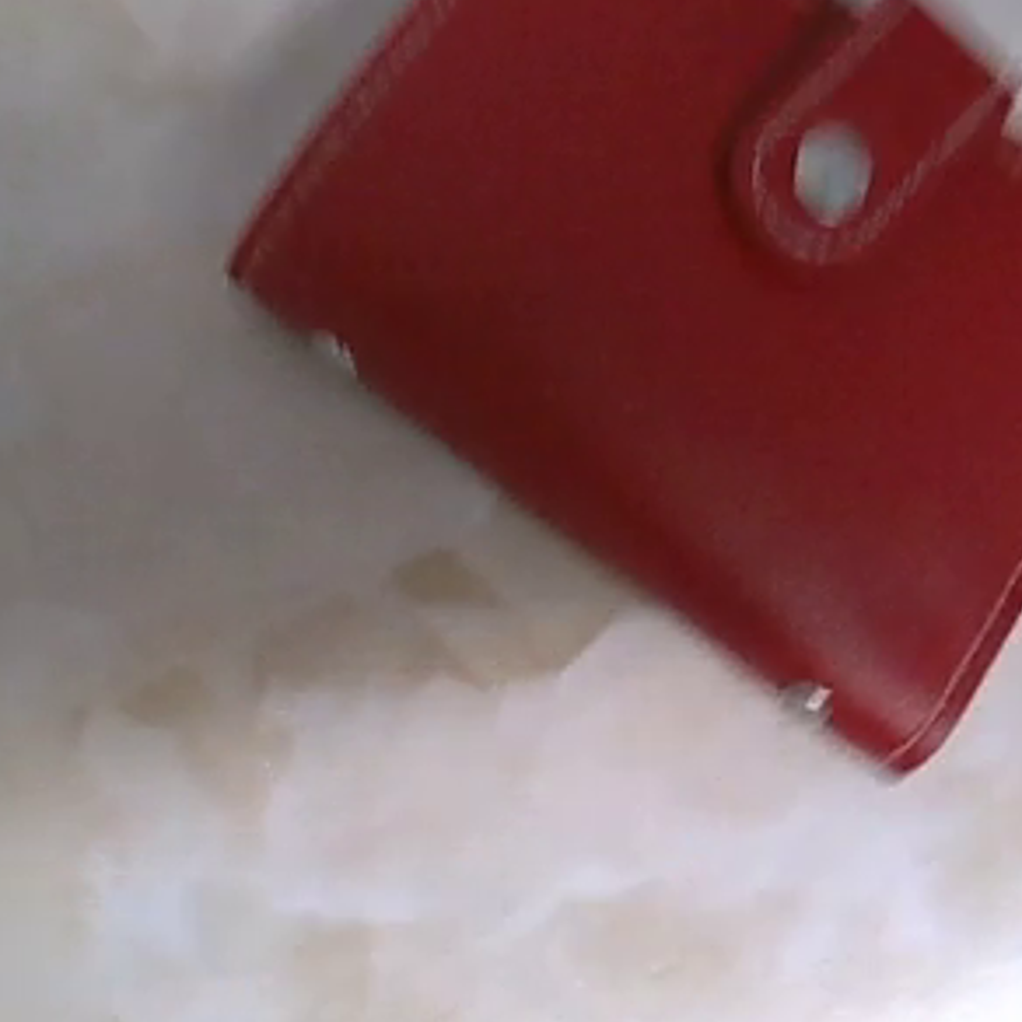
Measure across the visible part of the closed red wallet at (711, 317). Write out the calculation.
Real size ≈ 7.8 cm
Edge pixels: (561, 526), (934, 9)
Size in the image = sqrt((934 - 561)^2 + (526 - 9)^2) = 638 px
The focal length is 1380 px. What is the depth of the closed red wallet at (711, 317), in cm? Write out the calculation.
Distance from the camera = focal length * real size / size in the image = 1380 * 7.8 / 638 = 16.9 cm
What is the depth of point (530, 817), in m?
0.18
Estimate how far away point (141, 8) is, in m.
0.17
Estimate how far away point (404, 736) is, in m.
0.17
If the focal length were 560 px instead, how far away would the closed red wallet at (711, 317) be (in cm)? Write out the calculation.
Distance from the camera = focal length * real size / size in the image = 560 * 7.8 / 638 = 6.8 cm
